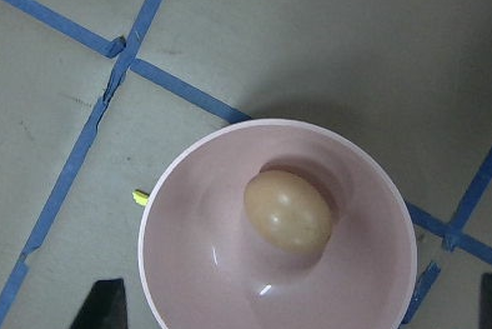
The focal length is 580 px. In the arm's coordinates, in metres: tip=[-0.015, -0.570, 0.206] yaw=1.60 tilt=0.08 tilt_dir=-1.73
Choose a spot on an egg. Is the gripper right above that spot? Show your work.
Egg: at (289, 213)
Spot straight below the gripper: (299, 152)
Gap right in the picture ≈ -0.006 m
Gap up in the picture ≈ -0.034 m
Picture right, in the arm's axes = (cos(yaw), sin(yaw)) = (cos(1.60), sin(1.60)) = (-0.029, 1.000)
Picture up, in the arm's axes = (-sin(yaw), cos(yaw)) = (-1.000, -0.029)
Move = gap right × picture right + gap up × picture up = -0.006 × (-0.029, 1.000) + (-0.034) × (-1.000, -0.029) = (0.034, -0.005) m
Target = tip + move = (-0.015, -0.570) + (0.034, -0.005) = (0.019, -0.575) m
Distance to move = √(0.034² + (-0.005)²) = 0.034 m
Lined up (within 0.02 m)? 0.034 ≥ 0.02, so no
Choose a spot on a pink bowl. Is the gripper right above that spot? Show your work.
Pink bowl: at (257, 313)
Spot straight below the gripper: (299, 152)
Gap right in the picture ≈ -0.026 m
Gap up in the picture ≈ -0.103 m
Picture right, in the arm's axes = (cos(yaw), sin(yaw)) = (cos(1.60), sin(1.60)) = (-0.029, 1.000)
Picture up, in the arm's axes = (-sin(yaw), cos(yaw)) = (-1.000, -0.029)
Move = gap right × picture right + gap up × picture up = -0.026 × (-0.029, 1.000) + (-0.103) × (-1.000, -0.029) = (0.104, -0.023) m
Target = tip + move = (-0.015, -0.570) + (0.104, -0.023) = (0.089, -0.593) m
Distance to move = √(0.104² + (-0.023)²) = 0.107 m
Lined up (within 0.02 m)? 0.107 ≥ 0.02, so no
